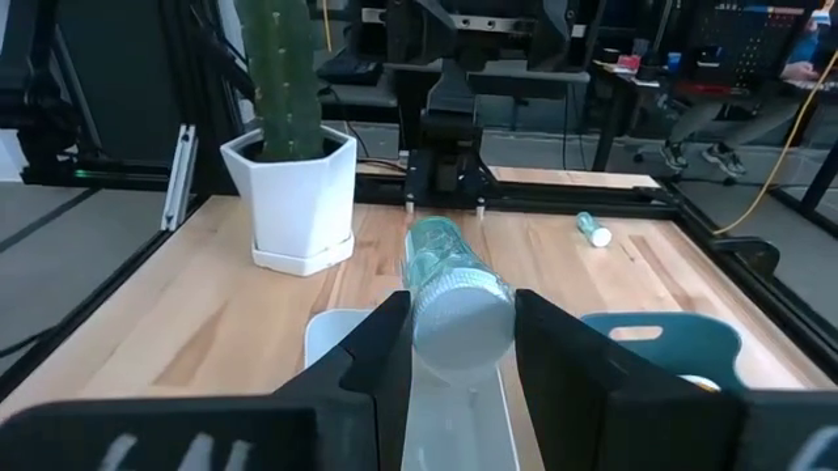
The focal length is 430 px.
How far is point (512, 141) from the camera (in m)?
3.476
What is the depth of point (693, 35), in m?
1.991
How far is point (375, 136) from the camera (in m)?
1.008
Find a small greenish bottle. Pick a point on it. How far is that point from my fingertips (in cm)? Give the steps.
Where the fingertips would meet: at (471, 309), depth ≈ 10.9 cm
Small greenish bottle: at (464, 305), depth ≈ 10.0 cm
Forward = object depth - fingertip depth = 10.0 - 10.9 = -0.9 cm
Right of the fingertips ≈ -0.3 cm
Down from the fingertips ≈ -0.2 cm
Straight-line distance = √(forward² + right² + down²) = √((-0.9)² + (-0.3)² + (-0.2)²) = 1.0 cm
